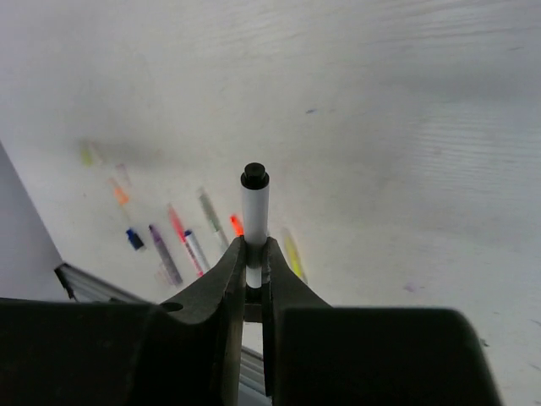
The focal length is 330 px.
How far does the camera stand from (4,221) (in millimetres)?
716

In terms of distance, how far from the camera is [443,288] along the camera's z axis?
0.267 m

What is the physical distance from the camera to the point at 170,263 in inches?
19.21

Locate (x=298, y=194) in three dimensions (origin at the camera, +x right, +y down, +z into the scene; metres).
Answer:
(0.026, -0.012, 0.304)

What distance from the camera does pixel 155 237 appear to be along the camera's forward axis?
0.474 metres

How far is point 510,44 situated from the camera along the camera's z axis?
0.581 feet

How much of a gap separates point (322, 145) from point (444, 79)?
9.7 centimetres

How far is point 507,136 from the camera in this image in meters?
0.196

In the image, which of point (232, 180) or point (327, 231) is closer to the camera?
point (327, 231)

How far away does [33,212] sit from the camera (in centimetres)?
76.0

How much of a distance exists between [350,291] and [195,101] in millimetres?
238

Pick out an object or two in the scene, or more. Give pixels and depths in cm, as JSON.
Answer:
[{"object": "white pen", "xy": [255, 207], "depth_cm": 11.9}]

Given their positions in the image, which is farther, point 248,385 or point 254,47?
point 248,385

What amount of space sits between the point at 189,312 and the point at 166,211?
0.388 metres

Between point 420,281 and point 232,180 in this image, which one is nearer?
point 420,281

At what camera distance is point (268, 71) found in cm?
26.3

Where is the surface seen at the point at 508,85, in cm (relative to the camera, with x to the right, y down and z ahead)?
(13.5, -6.9, 18.5)

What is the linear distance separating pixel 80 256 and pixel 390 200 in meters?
0.680
